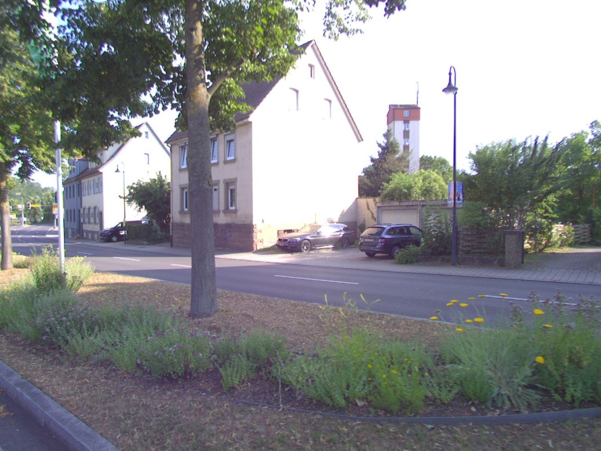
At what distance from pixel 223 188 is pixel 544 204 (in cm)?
1588

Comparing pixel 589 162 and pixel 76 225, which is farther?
pixel 76 225

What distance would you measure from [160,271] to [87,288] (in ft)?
16.9

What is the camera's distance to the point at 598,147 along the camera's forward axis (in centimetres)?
3420

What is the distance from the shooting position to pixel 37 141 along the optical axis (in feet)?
46.0

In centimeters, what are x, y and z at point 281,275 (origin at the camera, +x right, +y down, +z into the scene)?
(-65, 162, 1317)

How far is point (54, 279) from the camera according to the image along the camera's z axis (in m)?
6.95

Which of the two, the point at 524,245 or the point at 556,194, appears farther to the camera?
the point at 556,194

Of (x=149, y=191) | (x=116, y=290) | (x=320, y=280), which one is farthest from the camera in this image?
(x=149, y=191)

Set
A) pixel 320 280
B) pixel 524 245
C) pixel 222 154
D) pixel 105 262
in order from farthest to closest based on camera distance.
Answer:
1. pixel 222 154
2. pixel 105 262
3. pixel 524 245
4. pixel 320 280

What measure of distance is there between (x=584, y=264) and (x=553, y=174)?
4893 millimetres

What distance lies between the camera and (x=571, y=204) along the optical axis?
32.4m

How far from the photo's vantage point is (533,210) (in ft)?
54.5

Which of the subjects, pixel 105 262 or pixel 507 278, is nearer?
pixel 507 278

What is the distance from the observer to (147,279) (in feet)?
38.1

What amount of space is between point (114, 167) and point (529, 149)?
35226 millimetres

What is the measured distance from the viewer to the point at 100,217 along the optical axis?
39.1 m

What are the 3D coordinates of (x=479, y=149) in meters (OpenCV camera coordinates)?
(7.44, -3.08, 16.87)

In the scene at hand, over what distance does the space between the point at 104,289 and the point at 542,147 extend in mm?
19532

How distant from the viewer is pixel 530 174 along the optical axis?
17.0m

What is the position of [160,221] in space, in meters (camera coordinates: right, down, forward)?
(-12.37, -0.33, 33.86)

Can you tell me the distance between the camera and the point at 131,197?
106 ft

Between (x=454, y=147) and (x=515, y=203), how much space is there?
11.3 feet
